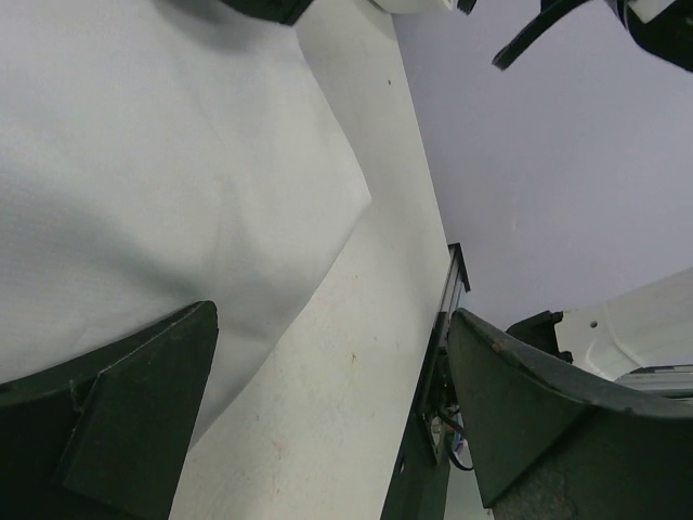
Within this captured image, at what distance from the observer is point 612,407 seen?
0.205 feet

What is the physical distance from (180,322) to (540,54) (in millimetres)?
646

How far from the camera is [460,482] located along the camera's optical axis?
19.81 inches

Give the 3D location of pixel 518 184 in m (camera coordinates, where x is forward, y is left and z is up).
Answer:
(0.670, -0.275, 0.127)

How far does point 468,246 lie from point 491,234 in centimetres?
4.3

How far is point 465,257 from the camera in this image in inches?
29.45

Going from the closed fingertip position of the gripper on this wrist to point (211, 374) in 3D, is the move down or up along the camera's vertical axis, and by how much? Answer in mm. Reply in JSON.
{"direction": "down", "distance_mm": 24}

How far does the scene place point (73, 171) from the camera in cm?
11.5

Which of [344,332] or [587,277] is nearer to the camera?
[344,332]

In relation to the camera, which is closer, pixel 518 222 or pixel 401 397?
pixel 401 397

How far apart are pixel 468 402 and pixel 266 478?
4.49 inches

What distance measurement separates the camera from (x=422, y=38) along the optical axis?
2.043 feet

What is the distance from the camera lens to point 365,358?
313mm

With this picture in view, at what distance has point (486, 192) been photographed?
0.690 meters

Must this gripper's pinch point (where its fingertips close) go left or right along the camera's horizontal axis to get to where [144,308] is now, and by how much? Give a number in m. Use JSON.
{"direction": "left", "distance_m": 0.057}

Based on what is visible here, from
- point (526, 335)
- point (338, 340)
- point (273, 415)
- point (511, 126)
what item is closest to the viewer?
point (273, 415)

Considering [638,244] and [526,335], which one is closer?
[526,335]

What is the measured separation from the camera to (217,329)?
15.0cm

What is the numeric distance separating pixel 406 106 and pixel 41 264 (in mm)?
531

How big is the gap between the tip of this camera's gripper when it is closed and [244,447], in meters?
0.078

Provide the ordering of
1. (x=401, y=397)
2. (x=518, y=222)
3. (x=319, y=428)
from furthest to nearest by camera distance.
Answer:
(x=518, y=222), (x=401, y=397), (x=319, y=428)

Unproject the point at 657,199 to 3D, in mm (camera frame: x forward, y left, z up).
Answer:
(616, -459, 95)

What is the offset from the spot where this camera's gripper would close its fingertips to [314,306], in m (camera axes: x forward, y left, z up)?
(0.106, 0.013, -0.007)

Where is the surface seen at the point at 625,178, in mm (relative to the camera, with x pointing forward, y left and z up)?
(619, -413, 127)

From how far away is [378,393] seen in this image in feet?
1.070

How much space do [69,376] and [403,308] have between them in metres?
0.351
